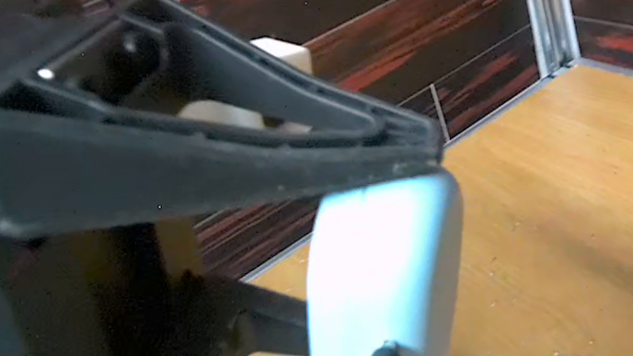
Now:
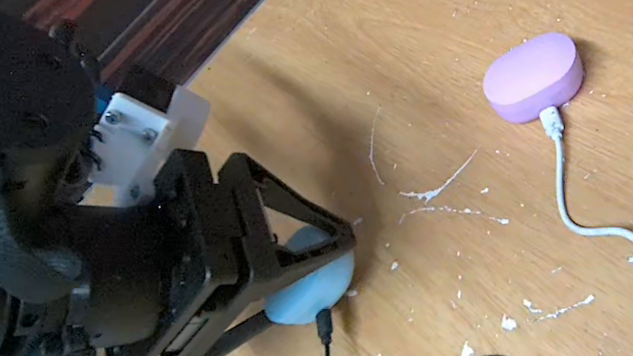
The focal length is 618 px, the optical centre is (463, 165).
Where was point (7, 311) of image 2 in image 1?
moved
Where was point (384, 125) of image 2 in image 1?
out of view
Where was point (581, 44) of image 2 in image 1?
out of view
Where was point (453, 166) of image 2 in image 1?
out of view
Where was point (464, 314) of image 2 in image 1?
out of view
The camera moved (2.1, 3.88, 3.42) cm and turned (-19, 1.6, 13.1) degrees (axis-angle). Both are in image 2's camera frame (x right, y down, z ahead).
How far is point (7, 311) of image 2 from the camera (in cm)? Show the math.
In image 1: it moved, so can't triangulate
Estimated depth: about 21.9 cm
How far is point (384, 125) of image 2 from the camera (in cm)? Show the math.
In image 1: out of view, so can't triangulate
Estimated depth: about 43.2 cm
